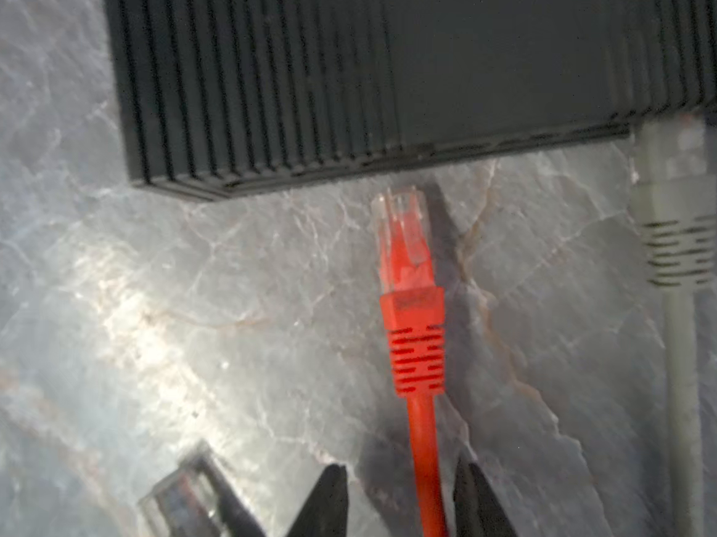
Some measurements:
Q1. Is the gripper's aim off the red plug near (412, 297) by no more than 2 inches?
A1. yes

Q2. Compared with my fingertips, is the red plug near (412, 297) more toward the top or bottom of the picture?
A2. top

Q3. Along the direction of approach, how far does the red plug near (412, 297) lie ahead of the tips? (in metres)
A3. 0.016 metres

